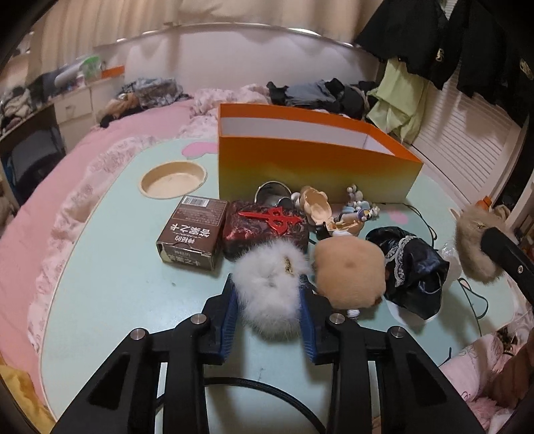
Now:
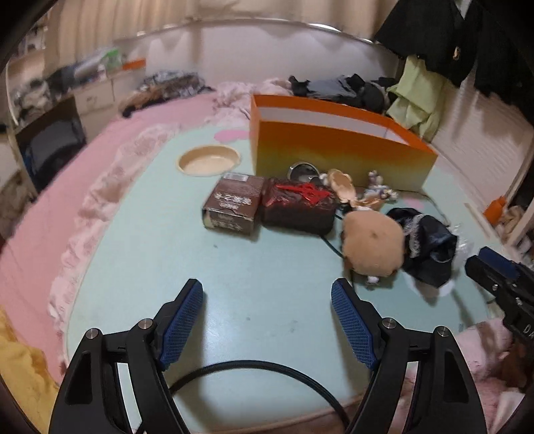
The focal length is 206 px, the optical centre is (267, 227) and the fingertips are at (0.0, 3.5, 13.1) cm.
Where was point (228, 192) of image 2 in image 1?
[185, 221]
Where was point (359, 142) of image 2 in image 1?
[336, 155]
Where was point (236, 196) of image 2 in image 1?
[194, 227]
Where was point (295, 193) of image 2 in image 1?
[259, 221]
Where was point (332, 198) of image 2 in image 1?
[303, 224]
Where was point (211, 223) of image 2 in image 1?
[168, 258]
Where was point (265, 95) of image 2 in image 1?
[235, 105]
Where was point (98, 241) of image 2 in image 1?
[63, 268]
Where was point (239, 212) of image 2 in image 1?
[194, 247]
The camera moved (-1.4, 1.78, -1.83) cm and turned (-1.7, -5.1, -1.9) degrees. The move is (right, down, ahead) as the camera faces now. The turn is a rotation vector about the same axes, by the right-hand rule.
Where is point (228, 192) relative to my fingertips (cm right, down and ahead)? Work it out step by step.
Match in image 1: (185, 221)
Lens distortion: too large to triangulate
Depth: about 15.9 cm
Right of the camera = (x - centre x) * depth / focal length = (228 - 267) * 15.9 / 206 = -3.0 cm
Down from the camera = (y - centre y) * depth / focal length = (192 - 227) * 15.9 / 206 = -2.7 cm
From the fingertips = (right, down, depth) - fingertips = (-3.0, -2.7, 15.9) - (0.0, 3.5, 13.1) = (-3.0, -6.2, 2.8) cm
Would closing now pinch that exact spot? no
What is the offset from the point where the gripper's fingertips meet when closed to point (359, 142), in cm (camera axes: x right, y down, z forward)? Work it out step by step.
Match in image 1: (336, 155)
Lens distortion: too large to triangulate
Depth: about 17.4 cm
Right of the camera: about 9.0 cm
Down from the camera: about -8.2 cm
From the fingertips = (right, down, depth) - fingertips = (9.0, -8.2, 17.4) - (0.0, 3.5, 13.1) = (9.0, -11.7, 4.3) cm
Would closing now pinch that exact spot? no
